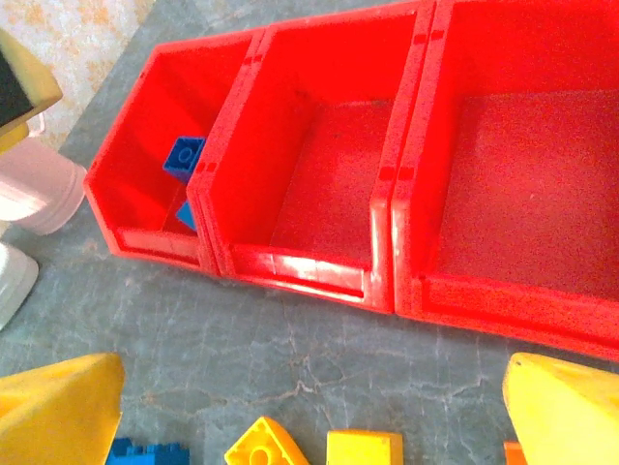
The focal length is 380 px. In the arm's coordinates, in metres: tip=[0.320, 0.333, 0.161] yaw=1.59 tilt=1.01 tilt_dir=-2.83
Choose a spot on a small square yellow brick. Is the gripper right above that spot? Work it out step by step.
Small square yellow brick: at (351, 446)
Going straight down, the gripper lands at: (420, 404)
Offset right in the image ≈ -0.030 m
Offset up in the image ≈ -0.019 m
Image right, in the arm's axes = (cos(yaw), sin(yaw)) = (cos(1.59), sin(1.59)) = (-0.019, 1.000)
Image up, in the arm's axes = (-sin(yaw), cos(yaw)) = (-1.000, -0.019)
Move = offset right × image right + offset up × image up = -0.030 × (-0.019, 1.000) + (-0.019) × (-1.000, -0.019) = (0.020, -0.030) m
New position = tip + move = (0.320, 0.333) + (0.020, -0.030) = (0.340, 0.303) m
Length of the move = √(0.020² + (-0.030)²) = 0.036 m
Lined up (within 0.02 m)? 0.036 ≥ 0.02, so no
